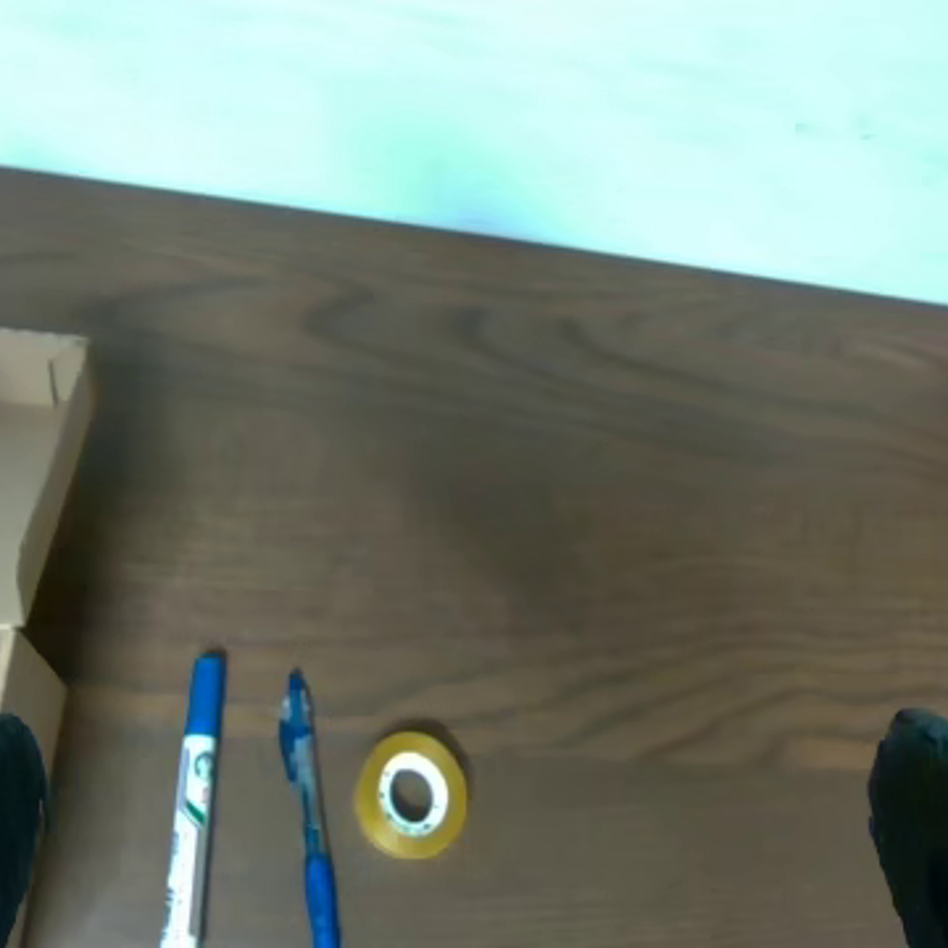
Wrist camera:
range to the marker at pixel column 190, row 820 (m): 0.392
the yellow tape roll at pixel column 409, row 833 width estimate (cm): 5.4
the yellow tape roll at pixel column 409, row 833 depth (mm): 405
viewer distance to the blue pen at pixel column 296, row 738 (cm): 42.7
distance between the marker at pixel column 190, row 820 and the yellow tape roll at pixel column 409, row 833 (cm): 10.2
